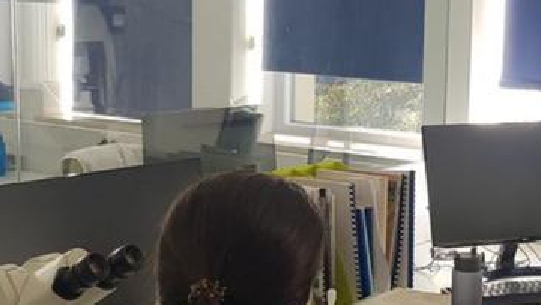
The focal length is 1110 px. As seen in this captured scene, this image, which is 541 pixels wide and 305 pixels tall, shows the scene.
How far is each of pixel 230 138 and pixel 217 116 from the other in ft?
0.26

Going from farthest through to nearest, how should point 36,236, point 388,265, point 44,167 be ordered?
point 44,167, point 388,265, point 36,236

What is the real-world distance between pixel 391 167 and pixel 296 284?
2.66 m

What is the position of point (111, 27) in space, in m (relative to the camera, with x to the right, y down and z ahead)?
(-0.62, -0.49, 4.46)

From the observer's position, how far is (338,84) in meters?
4.21

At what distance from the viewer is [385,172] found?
9.69 ft

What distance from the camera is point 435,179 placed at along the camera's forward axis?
312cm

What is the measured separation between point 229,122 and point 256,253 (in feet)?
5.66

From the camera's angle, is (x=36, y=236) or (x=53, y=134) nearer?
(x=36, y=236)

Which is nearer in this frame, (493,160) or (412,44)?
(493,160)

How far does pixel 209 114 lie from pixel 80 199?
26.5 inches

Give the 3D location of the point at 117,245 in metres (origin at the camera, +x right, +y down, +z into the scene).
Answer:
(-0.33, 0.20, 2.46)

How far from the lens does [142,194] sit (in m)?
2.53

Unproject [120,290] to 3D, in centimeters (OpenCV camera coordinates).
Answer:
(-33, 31, 250)

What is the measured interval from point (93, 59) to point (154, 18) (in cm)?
28

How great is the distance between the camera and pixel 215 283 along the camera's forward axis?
1310 millimetres

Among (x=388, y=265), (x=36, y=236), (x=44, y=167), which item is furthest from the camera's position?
(x=44, y=167)

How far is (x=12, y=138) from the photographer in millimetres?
3941

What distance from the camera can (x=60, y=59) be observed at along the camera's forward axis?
436 centimetres

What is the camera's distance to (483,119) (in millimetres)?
4074

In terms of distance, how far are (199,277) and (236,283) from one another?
45 mm

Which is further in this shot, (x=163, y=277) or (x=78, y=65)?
(x=78, y=65)

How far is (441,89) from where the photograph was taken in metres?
4.10
